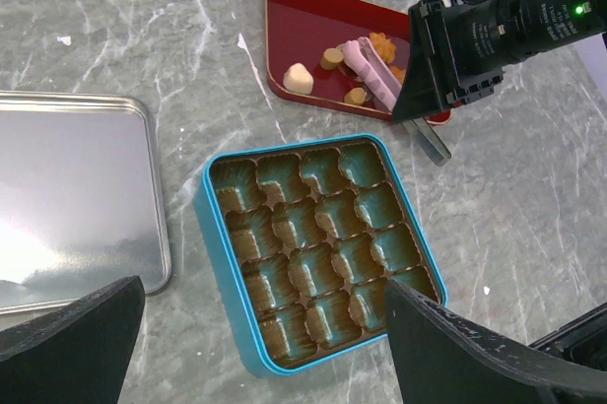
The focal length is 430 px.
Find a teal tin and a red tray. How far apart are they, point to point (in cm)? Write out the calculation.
Teal tin: pixel (312, 234), depth: about 39.5 cm
Red tray: pixel (309, 25), depth: about 51.5 cm
Difference in the image plane: about 25.6 cm
Depth difference = 51.5 - 39.5 = 12.0 cm
Distance = sqrt(difference in the image plane^2 + depth difference^2) = sqrt(25.6^2 + 12.0^2) = 28.3 cm
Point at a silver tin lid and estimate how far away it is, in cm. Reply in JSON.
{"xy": [29, 209], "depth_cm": 33.9}
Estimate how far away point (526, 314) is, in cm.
48.2
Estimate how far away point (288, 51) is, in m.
0.487
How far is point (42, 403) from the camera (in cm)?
8.7
